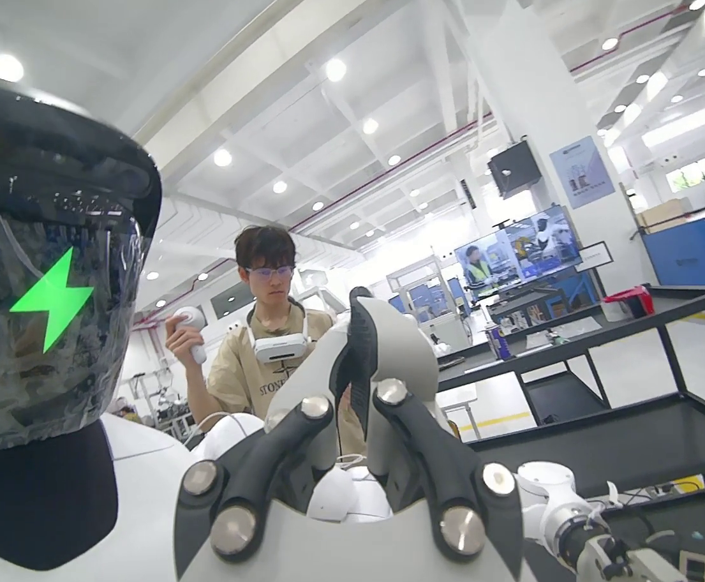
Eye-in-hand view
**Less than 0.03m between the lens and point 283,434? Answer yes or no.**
No

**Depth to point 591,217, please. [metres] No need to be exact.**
I'd say 2.80m.

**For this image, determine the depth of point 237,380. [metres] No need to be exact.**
Approximately 0.87m.

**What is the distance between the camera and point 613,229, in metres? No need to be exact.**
About 2.76m from the camera.

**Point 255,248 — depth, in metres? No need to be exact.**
Close to 0.87m.

